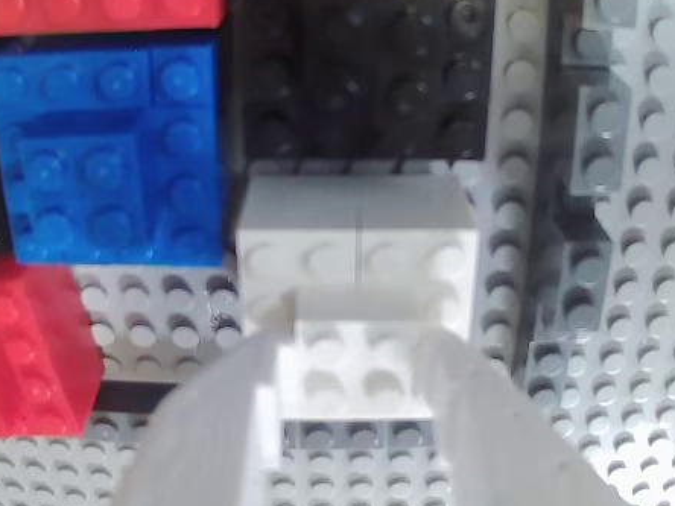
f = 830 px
- Is it the point at (608, 120) or the point at (643, 137) that's closer to the camera?
- The point at (608, 120).
- Work out how far the point at (643, 132) is from the camera's viewpoint.
- Approx. 133 mm.
- Quick one: the point at (76, 152) nearer the lens than the point at (368, 177)? Return a boolean.
- True
- Quick check: how far is the point at (76, 152) from the point at (608, 120)?
- Approx. 73 mm.
- Estimate how far the point at (643, 132) lies from the point at (17, 283) in the physical scene.
- Approx. 107 mm.
- Where along the depth axis is the point at (517, 207), counting from the camera?
- Approx. 137 mm.
